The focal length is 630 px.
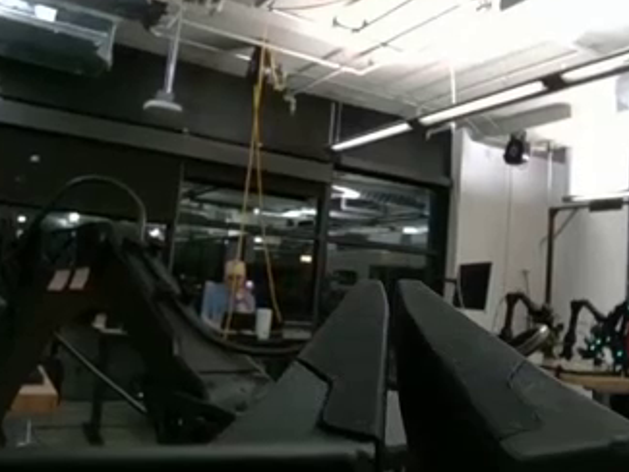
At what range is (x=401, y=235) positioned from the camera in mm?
5480

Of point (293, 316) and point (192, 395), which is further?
point (293, 316)

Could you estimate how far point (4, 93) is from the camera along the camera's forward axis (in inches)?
174.85

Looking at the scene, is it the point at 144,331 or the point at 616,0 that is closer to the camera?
the point at 144,331

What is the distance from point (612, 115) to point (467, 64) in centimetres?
114.1

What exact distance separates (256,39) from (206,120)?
0.850 meters

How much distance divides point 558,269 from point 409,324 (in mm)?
5247

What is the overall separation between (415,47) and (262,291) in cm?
218.2

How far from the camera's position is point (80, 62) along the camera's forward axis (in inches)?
167.02

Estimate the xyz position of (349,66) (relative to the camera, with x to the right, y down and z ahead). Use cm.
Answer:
(26.2, -126.0, 462.9)

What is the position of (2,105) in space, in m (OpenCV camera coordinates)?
(-2.170, -0.914, 4.429)

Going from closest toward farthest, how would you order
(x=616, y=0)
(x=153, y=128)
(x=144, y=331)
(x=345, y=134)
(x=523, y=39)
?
(x=144, y=331), (x=616, y=0), (x=523, y=39), (x=153, y=128), (x=345, y=134)

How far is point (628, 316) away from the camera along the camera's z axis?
3499mm

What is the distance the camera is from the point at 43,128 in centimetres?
450.5

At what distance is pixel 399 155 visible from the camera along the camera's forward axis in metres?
5.397

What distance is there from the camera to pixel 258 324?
167.04 inches

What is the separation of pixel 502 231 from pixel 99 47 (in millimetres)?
3412

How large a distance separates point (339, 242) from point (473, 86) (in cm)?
165.5

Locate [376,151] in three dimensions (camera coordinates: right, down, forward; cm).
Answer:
(53.3, -72.1, 534.6)

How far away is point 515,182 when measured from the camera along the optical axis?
17.427 feet

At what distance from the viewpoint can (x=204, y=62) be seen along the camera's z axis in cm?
495.7

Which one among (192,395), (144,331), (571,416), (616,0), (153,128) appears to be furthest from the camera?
(153,128)
